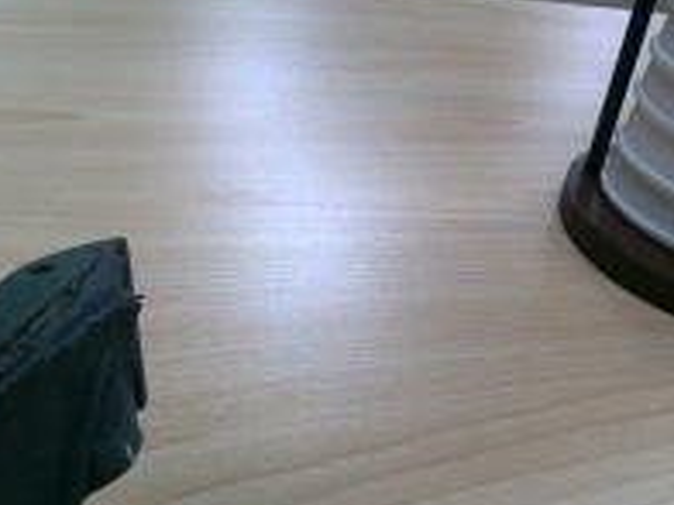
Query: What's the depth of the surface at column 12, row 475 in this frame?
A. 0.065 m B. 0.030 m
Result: A
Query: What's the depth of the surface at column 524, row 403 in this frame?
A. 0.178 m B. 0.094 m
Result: A
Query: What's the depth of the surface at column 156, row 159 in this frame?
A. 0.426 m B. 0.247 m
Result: B
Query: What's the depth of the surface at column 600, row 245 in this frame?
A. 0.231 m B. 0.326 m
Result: A
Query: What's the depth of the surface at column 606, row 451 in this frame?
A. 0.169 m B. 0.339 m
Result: A
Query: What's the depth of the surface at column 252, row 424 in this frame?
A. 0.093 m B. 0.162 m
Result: B
